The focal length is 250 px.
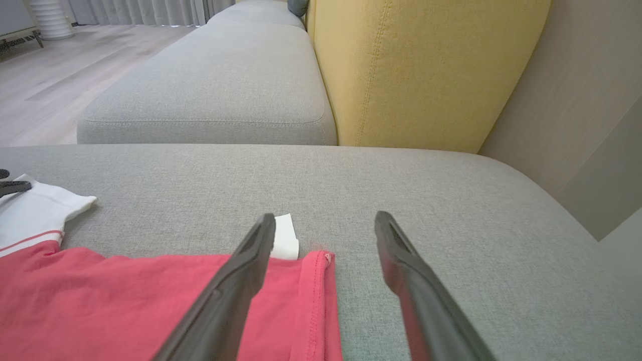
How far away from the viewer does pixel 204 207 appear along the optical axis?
0.25 metres

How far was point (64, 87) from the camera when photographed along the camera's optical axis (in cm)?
139.8

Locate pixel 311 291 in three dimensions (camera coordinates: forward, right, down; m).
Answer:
(0.182, -0.007, 0.067)

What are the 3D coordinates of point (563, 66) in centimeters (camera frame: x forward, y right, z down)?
(38.6, 39.7, -22.1)

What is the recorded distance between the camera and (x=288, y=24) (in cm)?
134.5

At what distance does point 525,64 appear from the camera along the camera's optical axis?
16.50 inches

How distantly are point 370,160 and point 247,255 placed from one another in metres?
0.31

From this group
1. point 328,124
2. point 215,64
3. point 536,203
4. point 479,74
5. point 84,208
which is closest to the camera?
point 84,208

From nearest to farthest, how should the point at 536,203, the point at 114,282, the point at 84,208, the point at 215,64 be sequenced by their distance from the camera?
1. the point at 114,282
2. the point at 84,208
3. the point at 536,203
4. the point at 215,64

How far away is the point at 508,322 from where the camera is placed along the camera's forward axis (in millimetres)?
196

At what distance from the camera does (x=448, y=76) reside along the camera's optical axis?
1.370 feet

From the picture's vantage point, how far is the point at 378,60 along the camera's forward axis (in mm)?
409

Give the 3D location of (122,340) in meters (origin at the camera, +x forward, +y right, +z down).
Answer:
(0.155, -0.130, 0.091)

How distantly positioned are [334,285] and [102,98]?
0.64 metres

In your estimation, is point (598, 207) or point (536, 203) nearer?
point (536, 203)

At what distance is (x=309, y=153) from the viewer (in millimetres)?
368

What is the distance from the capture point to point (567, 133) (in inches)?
15.18

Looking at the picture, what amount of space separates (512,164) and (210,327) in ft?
1.95

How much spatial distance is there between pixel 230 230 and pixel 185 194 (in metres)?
0.08

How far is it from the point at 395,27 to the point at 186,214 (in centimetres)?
39.5

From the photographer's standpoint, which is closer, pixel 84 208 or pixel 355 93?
pixel 84 208

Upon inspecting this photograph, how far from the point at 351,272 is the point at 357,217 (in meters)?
0.07

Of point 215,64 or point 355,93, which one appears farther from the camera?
point 215,64
